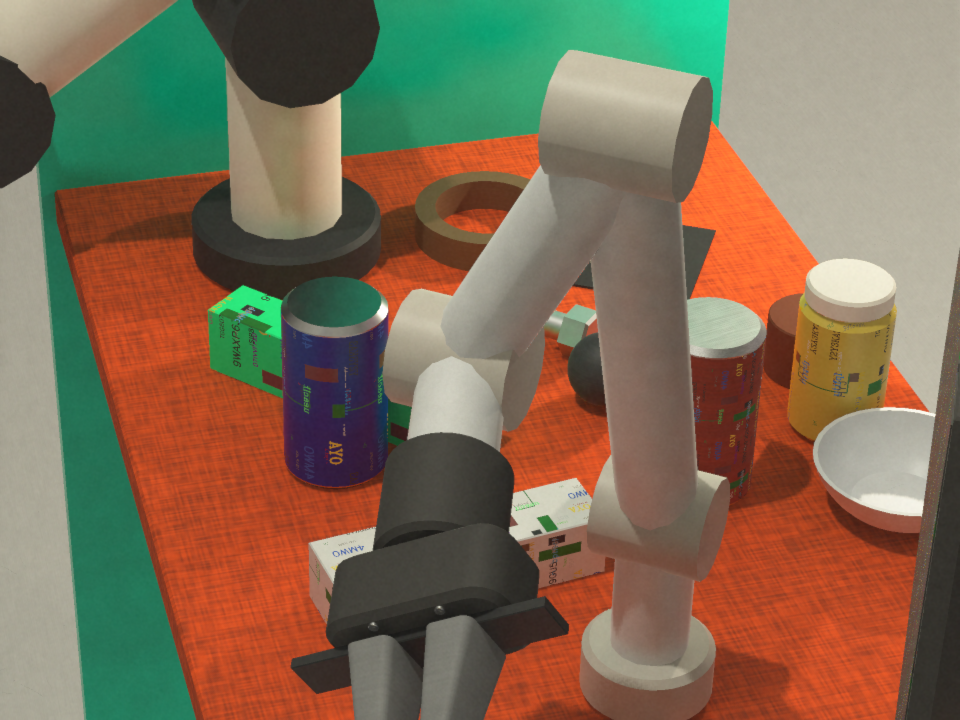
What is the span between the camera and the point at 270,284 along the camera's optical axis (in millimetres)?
1747

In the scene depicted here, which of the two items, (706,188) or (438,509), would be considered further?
(706,188)

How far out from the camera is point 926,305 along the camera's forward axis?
3.243 metres

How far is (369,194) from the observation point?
181.8 centimetres

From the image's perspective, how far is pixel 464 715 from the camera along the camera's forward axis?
1074 millimetres

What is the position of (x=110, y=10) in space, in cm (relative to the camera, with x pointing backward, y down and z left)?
(-166.2, -23.3, 24.6)

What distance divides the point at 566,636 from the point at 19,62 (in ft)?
1.831

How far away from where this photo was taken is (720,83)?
78.41 inches

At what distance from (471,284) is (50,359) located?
78.02 inches

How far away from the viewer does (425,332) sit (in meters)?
1.205

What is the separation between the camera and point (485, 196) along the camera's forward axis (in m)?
1.865

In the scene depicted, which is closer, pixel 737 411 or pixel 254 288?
pixel 737 411

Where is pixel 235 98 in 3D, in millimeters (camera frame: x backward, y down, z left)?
(-1716, -180, 168)

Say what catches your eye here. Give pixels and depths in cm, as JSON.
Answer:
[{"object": "bowl", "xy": [878, 465], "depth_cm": 159.9}]

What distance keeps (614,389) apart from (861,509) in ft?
1.082

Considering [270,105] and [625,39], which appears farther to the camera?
[625,39]

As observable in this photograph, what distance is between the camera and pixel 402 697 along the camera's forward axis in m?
1.099

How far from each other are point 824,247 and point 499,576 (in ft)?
7.617
